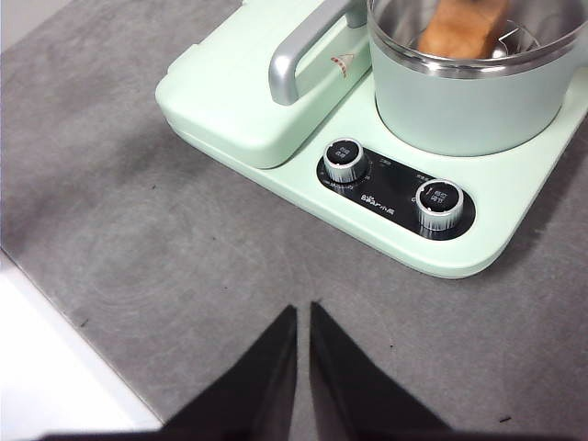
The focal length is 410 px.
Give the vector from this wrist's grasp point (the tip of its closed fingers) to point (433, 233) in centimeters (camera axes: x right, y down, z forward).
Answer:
(9.5, -1.9, 18.0)

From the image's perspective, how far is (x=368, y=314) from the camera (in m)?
0.340

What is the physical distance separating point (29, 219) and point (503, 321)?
508 millimetres

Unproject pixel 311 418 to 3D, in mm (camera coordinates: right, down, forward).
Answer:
(8, 148, 309)

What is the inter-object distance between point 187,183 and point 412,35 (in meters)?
0.273

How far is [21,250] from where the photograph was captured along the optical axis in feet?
1.521

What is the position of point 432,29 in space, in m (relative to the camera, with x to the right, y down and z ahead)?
(0.096, -0.140, 0.307)

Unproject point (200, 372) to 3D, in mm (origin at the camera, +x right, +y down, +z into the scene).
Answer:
(-84, 128, 346)

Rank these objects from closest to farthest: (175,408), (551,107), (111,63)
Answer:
(551,107), (175,408), (111,63)

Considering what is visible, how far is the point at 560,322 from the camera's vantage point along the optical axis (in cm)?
30.5

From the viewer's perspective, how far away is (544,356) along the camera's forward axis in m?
0.296

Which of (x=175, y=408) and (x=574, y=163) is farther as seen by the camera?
(x=574, y=163)

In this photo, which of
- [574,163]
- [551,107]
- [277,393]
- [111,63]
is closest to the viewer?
[277,393]

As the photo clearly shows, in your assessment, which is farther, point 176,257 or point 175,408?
point 176,257

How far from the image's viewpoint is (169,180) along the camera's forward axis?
18.54 inches

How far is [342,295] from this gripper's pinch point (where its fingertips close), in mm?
235

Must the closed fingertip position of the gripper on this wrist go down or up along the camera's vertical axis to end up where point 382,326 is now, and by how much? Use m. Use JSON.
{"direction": "down", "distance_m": 0.057}

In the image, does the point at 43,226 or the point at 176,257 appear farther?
the point at 43,226

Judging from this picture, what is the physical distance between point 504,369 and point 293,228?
20.9 centimetres

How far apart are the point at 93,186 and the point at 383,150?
0.346 meters

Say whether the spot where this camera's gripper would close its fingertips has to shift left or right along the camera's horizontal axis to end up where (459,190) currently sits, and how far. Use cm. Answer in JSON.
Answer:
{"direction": "right", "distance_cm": 11.2}

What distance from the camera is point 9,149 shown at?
569 millimetres

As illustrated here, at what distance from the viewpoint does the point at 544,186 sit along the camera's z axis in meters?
0.364

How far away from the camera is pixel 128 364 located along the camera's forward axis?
364mm

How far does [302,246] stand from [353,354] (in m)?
0.296

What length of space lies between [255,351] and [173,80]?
0.386m

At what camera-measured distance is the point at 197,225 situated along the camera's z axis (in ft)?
1.403
